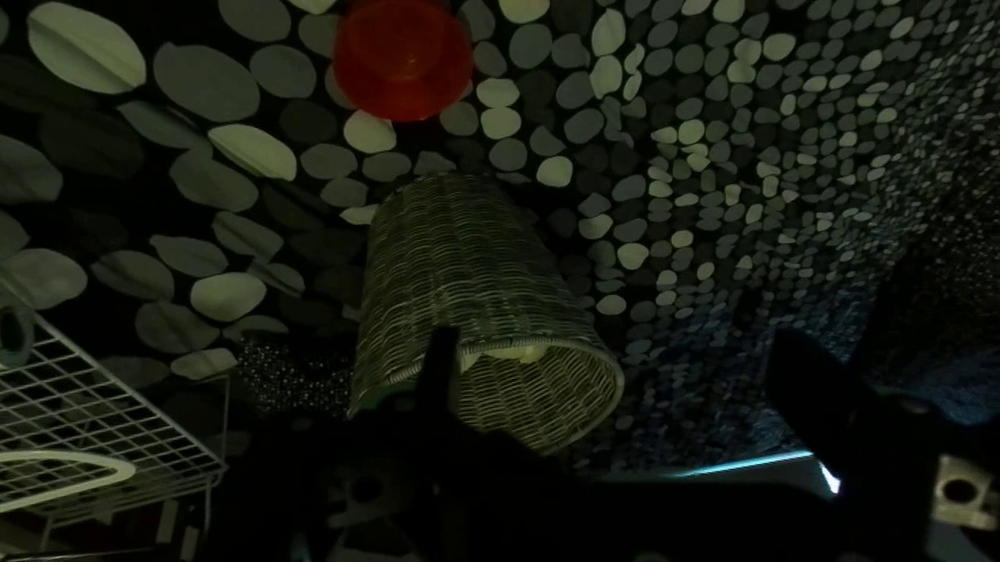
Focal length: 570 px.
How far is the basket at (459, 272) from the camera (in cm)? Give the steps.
True size ~ 23.6 cm
Edge pixels: (363, 298), (590, 323)
Size in pixels = sqrt((590 - 363)**2 + (323 - 298)**2) = 228 px
Distance from the camera = focal length * true size / size in pixels = 570 * 23.6 / 228 = 59.0 cm
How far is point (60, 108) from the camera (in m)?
0.52
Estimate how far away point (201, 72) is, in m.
0.51
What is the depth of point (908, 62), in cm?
60.0
